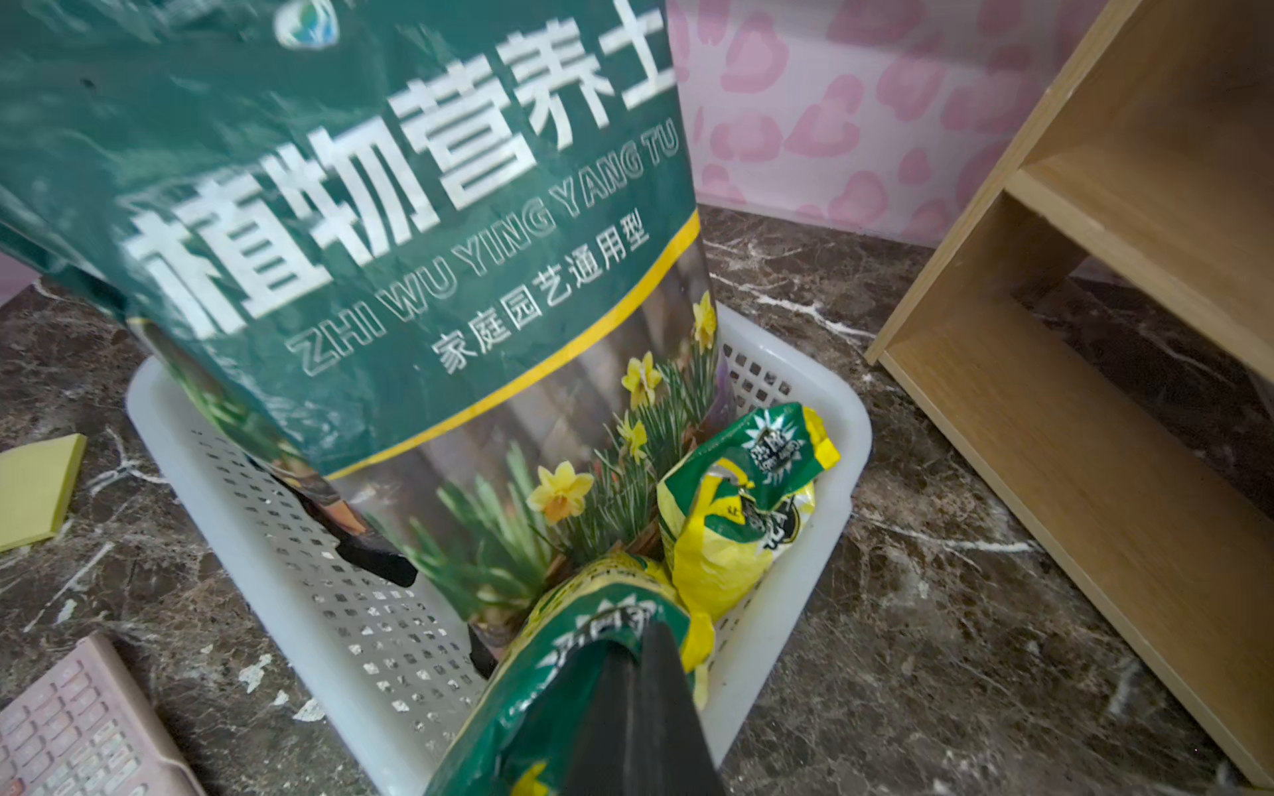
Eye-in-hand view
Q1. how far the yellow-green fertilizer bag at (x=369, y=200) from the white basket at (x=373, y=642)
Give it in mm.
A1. ~187 mm

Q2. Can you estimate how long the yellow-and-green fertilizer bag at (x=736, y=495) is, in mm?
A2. ~87 mm

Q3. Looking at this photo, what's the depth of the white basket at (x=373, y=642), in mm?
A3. ~212 mm

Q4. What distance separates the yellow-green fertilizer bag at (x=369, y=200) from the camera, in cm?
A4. ~13.2 cm

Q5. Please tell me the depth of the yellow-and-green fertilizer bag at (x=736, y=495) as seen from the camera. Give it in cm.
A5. ~18.1 cm

